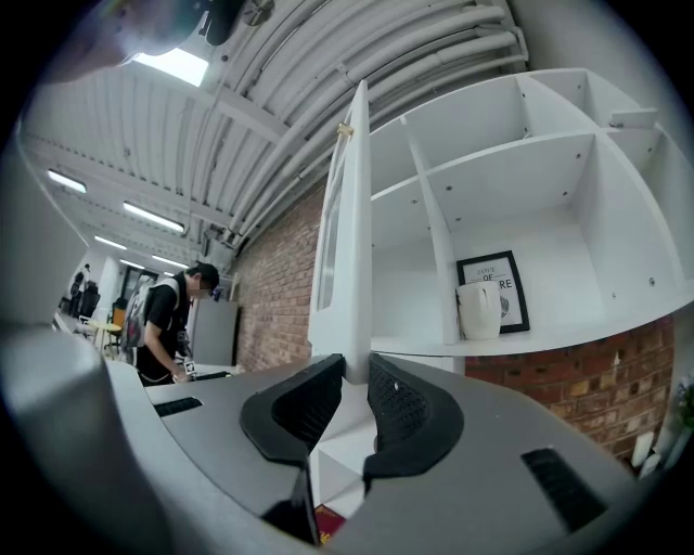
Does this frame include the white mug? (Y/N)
Y
